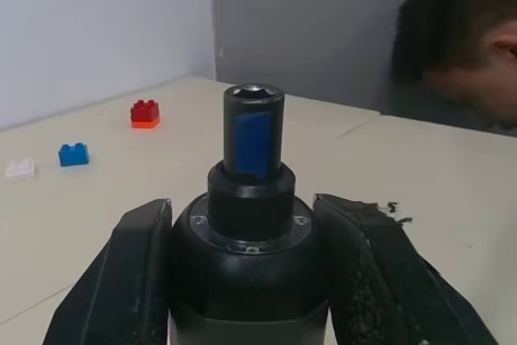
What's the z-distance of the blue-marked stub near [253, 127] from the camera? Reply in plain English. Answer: The blue-marked stub near [253, 127] has a depth from the camera of 7.5 cm.
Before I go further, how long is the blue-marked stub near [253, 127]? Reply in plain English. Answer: The actual length of the blue-marked stub near [253, 127] is close to 1.1 cm.
